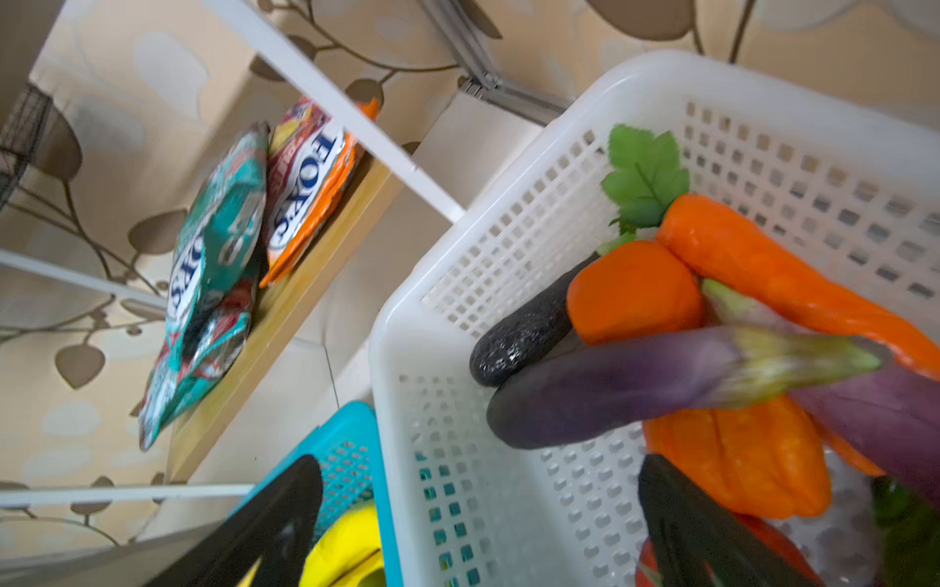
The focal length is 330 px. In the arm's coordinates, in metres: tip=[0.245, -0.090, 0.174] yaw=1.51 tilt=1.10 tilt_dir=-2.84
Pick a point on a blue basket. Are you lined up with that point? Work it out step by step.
Blue basket: pixel (344, 447)
Going straight down, the gripper lands at: (624, 477)
Offset right in the picture ≈ -0.181 m
Offset up in the picture ≈ 0.021 m
Picture right, in the arm's axes = (cos(yaw), sin(yaw)) = (cos(1.51), sin(1.51)) = (0.061, 0.998)
Picture up, in the arm's axes = (-sin(yaw), cos(yaw)) = (-0.998, 0.061)
Move = offset right × picture right + offset up × picture up = -0.181 × (0.061, 0.998) + 0.021 × (-0.998, 0.061) = (-0.032, -0.179) m
New position = tip + move = (0.245, -0.090) + (-0.032, -0.179) = (0.213, -0.269) m
Distance to move = √((-0.032)² + (-0.179)²) = 0.182 m
Lined up (within 0.02 m)? 0.182 ≥ 0.02, so no
